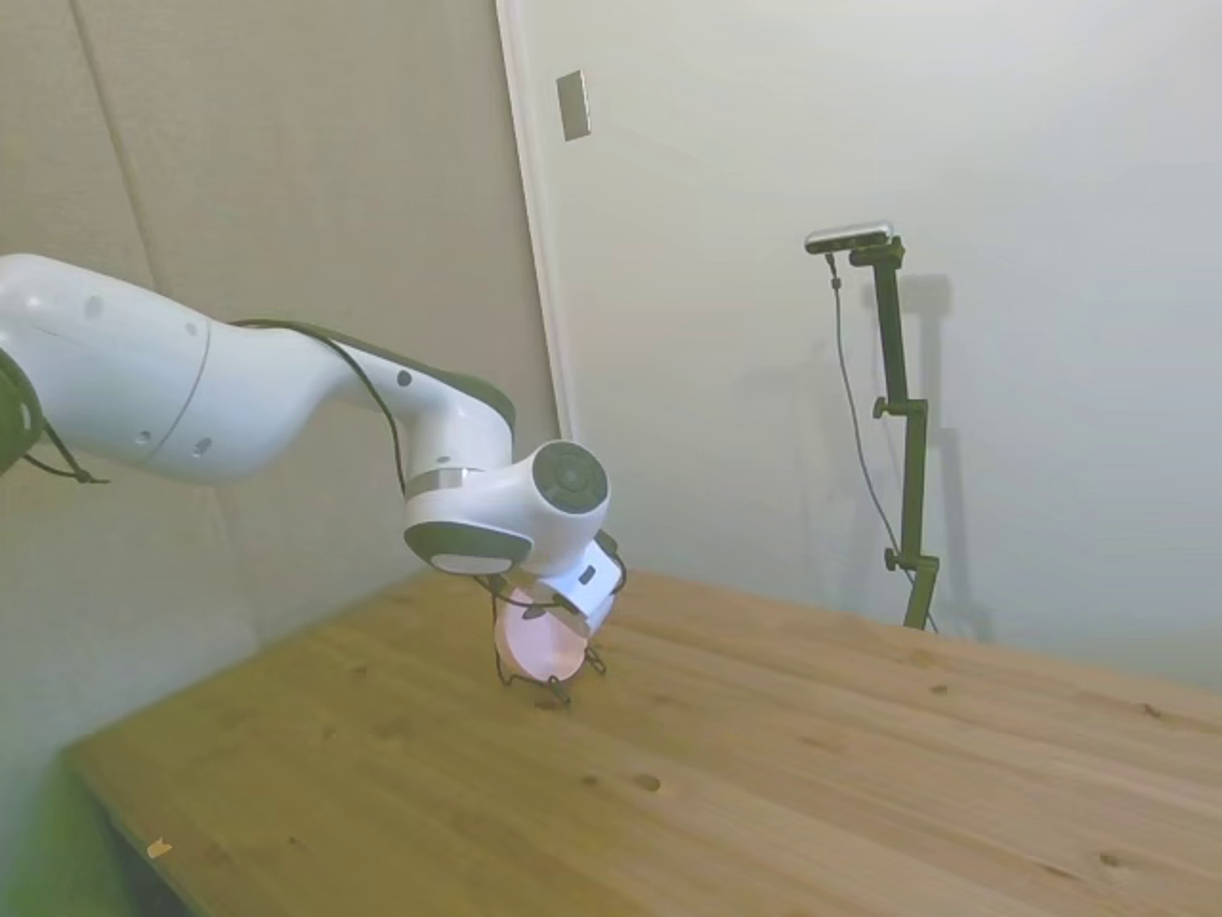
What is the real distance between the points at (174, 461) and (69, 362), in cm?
8.3
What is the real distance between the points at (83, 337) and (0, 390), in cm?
6.1
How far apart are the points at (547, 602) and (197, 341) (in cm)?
45.9
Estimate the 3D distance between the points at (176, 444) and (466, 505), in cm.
22.6
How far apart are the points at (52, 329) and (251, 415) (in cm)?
11.2
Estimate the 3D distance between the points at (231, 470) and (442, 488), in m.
0.18
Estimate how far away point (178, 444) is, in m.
0.46
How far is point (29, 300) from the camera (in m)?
0.40
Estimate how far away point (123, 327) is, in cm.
42.5
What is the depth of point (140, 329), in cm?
43.2
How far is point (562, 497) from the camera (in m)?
0.62
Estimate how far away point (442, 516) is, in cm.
62.2
